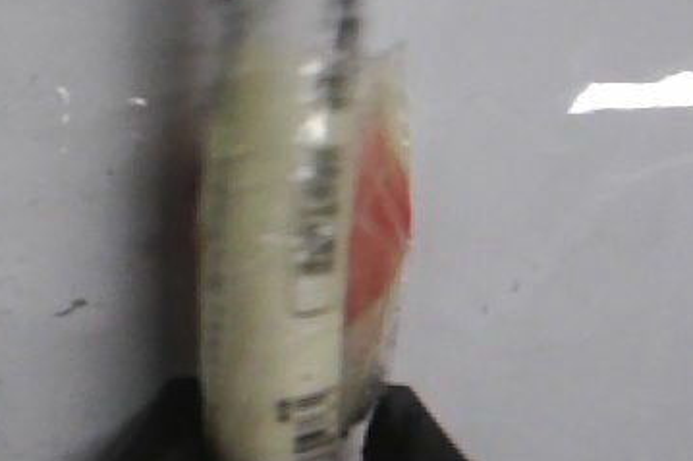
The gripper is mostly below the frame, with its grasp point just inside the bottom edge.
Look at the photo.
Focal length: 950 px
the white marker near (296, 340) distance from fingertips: 3 cm.
